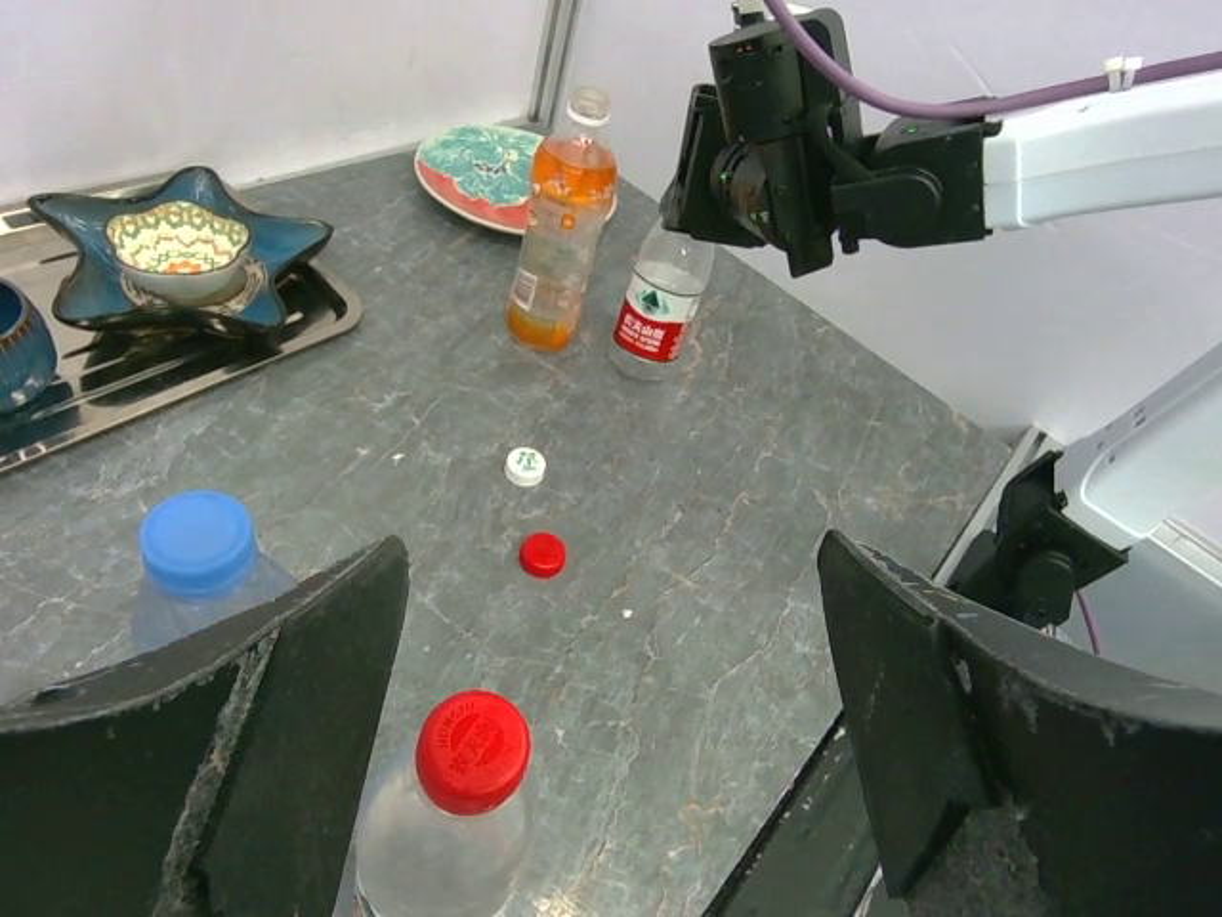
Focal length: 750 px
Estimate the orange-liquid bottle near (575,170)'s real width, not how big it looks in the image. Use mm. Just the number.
57

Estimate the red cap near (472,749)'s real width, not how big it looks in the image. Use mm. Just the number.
31

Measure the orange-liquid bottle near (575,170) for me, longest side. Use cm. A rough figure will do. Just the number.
22

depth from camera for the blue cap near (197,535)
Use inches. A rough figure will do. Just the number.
9

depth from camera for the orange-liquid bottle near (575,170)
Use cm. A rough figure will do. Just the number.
54

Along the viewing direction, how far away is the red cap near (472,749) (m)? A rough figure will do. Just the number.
0.21

